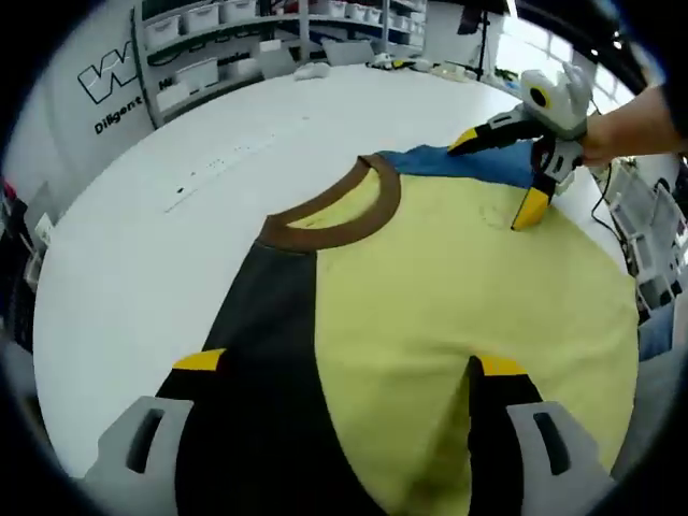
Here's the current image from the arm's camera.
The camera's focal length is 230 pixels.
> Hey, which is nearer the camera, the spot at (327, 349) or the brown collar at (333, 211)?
The spot at (327, 349)
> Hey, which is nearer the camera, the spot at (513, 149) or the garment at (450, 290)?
The garment at (450, 290)
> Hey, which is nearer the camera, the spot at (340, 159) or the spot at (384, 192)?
The spot at (384, 192)
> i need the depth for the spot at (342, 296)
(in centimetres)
Approximately 13.6 centimetres
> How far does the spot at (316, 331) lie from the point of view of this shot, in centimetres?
Approximately 12.2 centimetres
